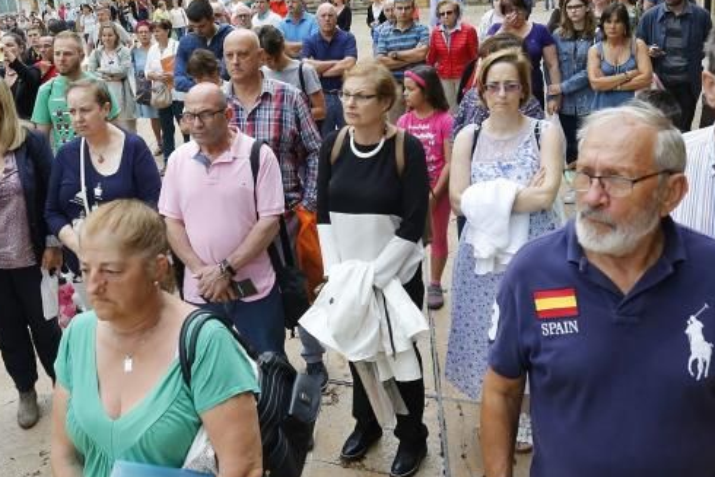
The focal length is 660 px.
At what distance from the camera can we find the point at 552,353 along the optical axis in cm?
169

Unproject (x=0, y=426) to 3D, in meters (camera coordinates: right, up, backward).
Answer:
(-2.12, -1.10, -3.95)

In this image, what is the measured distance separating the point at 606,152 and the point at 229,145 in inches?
78.6

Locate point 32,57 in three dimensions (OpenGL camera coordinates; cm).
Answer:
(-430, 239, -829)

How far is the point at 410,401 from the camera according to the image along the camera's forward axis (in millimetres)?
3251

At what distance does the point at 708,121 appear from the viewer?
7.00 meters

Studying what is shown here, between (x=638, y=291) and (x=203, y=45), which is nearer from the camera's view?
(x=638, y=291)

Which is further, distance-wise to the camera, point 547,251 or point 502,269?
point 502,269

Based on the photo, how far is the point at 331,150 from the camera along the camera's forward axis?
3.15 meters

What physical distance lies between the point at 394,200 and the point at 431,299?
1876 millimetres

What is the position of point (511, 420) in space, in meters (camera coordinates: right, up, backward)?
(0.41, -0.49, -1.92)

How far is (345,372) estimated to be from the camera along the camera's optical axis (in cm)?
431

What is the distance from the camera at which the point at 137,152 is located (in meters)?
3.53

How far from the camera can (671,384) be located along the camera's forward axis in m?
1.60

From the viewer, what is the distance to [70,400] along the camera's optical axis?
1832 millimetres

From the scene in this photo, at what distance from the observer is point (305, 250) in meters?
3.59

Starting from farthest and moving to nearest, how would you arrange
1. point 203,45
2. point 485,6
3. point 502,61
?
point 485,6 > point 203,45 > point 502,61

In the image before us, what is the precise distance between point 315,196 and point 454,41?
3415 mm

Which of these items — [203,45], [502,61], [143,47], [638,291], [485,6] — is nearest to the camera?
[638,291]

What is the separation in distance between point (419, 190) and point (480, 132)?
0.52 meters

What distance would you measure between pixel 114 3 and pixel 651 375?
26.0 meters

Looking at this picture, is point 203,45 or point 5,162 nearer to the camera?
point 5,162

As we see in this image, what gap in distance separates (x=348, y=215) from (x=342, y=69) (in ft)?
11.0
